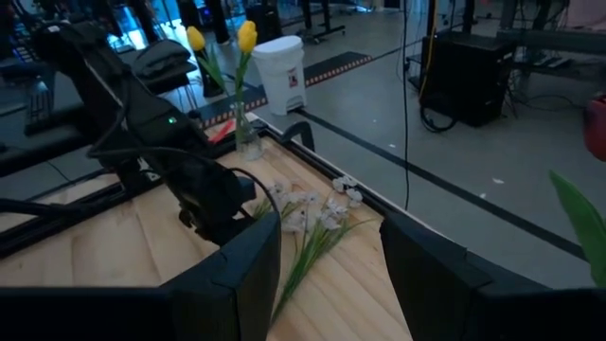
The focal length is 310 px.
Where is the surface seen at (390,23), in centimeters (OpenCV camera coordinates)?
(137.1, -240.2, 494.6)

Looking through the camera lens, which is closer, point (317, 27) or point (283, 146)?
point (283, 146)

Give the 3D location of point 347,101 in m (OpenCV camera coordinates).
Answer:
(0.401, -0.664, 2.919)

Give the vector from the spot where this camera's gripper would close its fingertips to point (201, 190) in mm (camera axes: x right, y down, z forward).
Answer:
(-135, 4, 257)

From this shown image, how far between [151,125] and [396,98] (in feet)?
8.884

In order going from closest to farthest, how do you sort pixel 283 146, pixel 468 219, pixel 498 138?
pixel 283 146 → pixel 468 219 → pixel 498 138

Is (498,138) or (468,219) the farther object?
(498,138)

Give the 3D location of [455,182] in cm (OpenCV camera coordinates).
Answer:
(89.6, 6.2, 183.0)

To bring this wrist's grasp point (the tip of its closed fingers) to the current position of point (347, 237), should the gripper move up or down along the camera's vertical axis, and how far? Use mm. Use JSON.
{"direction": "down", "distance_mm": 98}

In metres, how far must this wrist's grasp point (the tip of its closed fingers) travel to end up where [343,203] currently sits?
0.514

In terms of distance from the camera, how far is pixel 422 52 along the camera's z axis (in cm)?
237.4

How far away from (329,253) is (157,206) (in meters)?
0.426

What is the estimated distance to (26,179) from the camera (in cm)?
94.1

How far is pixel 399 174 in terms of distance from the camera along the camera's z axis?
6.472 feet

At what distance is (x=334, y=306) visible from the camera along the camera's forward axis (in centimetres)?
45.2

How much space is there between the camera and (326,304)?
1.498 feet

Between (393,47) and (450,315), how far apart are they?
14.258 ft

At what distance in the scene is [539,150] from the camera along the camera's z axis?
1946 mm

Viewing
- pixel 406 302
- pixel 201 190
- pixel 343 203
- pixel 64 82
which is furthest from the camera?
pixel 64 82

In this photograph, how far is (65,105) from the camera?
944 millimetres

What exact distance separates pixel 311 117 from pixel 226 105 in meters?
1.011

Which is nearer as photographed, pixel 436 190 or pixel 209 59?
pixel 209 59

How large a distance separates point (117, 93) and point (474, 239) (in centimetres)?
159.2

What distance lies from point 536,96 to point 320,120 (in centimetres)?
172.5

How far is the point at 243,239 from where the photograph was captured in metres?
0.081

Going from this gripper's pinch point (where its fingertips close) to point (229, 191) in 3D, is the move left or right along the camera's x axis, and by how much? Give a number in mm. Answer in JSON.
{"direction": "left", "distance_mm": 107}

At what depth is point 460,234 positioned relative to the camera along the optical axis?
152.8 cm
